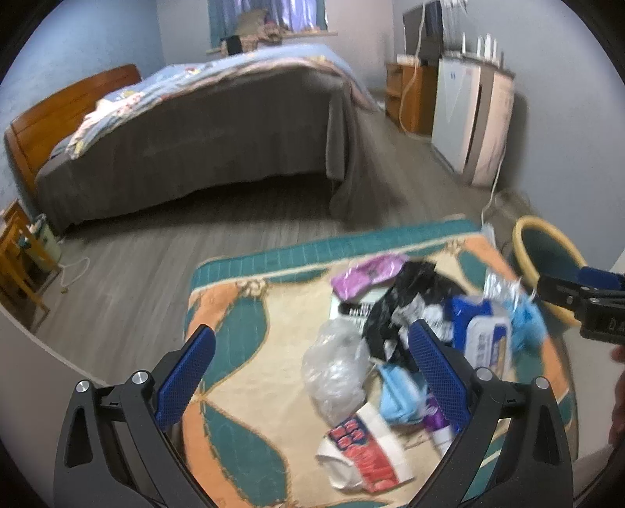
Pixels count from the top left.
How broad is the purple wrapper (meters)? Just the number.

0.032

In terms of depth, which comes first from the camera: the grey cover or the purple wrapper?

purple wrapper

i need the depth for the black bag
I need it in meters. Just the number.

0.233

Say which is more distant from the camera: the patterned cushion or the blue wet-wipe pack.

patterned cushion

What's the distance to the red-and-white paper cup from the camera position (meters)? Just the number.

0.164

